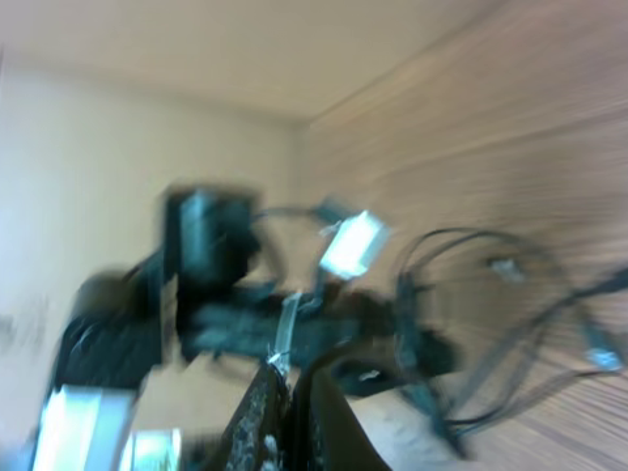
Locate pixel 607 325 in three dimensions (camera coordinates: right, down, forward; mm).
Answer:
(239, 73, 347)

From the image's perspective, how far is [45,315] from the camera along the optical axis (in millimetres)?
828

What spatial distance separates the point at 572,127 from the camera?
0.388 meters

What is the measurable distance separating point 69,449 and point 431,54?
1.949ft

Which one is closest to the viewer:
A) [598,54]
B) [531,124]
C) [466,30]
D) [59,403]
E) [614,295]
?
[59,403]

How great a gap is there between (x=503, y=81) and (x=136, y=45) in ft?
1.905

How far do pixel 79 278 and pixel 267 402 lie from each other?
36.12 inches

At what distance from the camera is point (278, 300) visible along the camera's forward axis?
30.3 centimetres

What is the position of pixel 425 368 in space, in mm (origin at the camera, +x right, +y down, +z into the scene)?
(77, 92, 294)

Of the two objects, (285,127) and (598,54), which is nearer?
(598,54)

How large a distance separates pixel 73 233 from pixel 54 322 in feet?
0.600

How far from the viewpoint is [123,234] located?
896mm

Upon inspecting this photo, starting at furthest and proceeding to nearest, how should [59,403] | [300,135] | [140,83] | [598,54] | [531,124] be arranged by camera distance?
1. [300,135]
2. [140,83]
3. [531,124]
4. [598,54]
5. [59,403]

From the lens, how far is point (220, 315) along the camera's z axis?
0.968 feet

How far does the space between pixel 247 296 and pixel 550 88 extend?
35.0cm

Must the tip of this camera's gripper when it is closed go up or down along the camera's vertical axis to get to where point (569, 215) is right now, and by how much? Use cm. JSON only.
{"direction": "up", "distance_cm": 5.3}

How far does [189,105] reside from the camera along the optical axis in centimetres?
93.5

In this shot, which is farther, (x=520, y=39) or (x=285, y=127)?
(x=285, y=127)

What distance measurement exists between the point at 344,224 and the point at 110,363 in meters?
0.172

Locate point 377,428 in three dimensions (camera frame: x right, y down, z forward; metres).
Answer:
(0.095, 0.289, 0.638)

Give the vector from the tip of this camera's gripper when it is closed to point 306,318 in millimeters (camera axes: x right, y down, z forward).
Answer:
(-3, 21, 189)

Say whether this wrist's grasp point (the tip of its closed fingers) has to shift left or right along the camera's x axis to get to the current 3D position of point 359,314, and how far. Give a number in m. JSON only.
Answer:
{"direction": "right", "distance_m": 0.032}

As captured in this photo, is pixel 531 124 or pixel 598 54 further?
pixel 531 124

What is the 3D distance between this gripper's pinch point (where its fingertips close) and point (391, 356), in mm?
207

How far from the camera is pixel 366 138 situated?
2.403 feet

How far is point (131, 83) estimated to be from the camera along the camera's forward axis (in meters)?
0.869

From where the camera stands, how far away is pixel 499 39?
0.475 m
